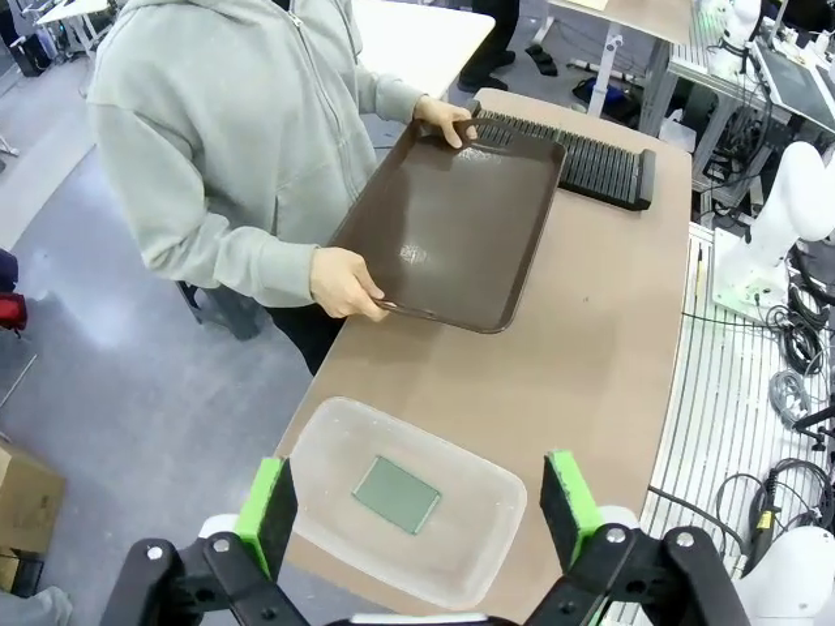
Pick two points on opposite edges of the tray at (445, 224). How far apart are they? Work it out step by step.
Actual span ≈ 28.0 cm
Edges: (364, 189), (535, 246)
Apparent span = sqrt((535 - 364)^2 + (246 - 189)^2) = 180 px
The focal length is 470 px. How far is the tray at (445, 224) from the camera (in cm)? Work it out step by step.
Distance = focal length * actual span / apparent span = 470 * 28.0 / 180 = 73.1 cm
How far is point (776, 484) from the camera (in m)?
0.768
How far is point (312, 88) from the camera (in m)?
0.587
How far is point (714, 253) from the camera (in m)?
1.042
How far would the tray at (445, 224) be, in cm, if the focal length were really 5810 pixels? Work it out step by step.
Distance = focal length * actual span / apparent span = 5810 * 28.0 / 180 = 903.8 cm
